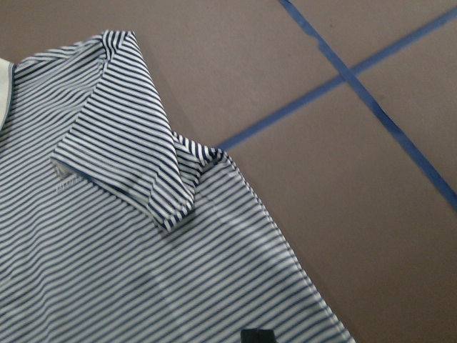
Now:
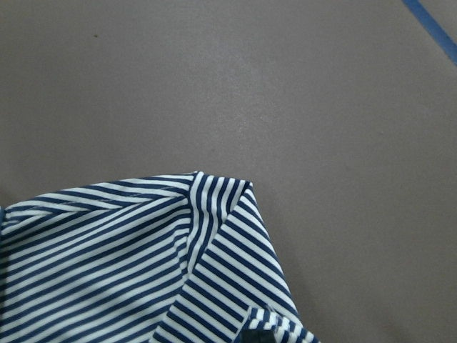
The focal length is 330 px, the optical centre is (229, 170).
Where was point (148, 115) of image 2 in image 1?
[88, 15]
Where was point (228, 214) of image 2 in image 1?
[121, 46]
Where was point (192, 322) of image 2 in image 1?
[100, 91]
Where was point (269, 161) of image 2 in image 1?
[149, 26]
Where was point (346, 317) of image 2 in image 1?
[180, 88]
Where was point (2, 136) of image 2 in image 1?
[14, 35]
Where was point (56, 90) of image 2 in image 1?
[42, 10]
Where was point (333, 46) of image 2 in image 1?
out of view
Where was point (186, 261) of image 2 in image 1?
[102, 70]
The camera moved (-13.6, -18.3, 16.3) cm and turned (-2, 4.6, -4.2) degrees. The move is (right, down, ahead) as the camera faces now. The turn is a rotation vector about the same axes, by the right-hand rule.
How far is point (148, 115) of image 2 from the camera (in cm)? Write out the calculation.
In image 1: (88, 15)
Lens distortion: small
Corrected for the turn = (88, 15) rotated by (2, -4.6, 4.2) degrees = (66, -17)
Disparity in y = -17 - 115 = -132 px
Pixels from centre = -17 - 170 = -187 px
Depth = (focal length * move down - pixels from centre * move ahead) / disparity = (330 * (-18.3) - (-187) * 16.3) / (-132) = (-6039 - (-3048.1)) / (-132) = -2990.9 / (-132) = 22.7 cm
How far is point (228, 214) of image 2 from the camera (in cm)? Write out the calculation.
In image 1: (121, 46)
Lens distortion: small
Corrected for the turn = (121, 46) rotated by (2, -4.6, 4.2) degrees = (99, 20)
Disparity in y = 20 - 214 = -194 px
Pixels from centre = 20 - 170 = -150 px
Depth = (focal length * move down - pixels from centre * move ahead) / disparity = (330 * (-18.3) - (-150) * 16.3) / (-194) = (-6039 - (-2445)) / (-194) = -3594 / (-194) = 18.5 cm
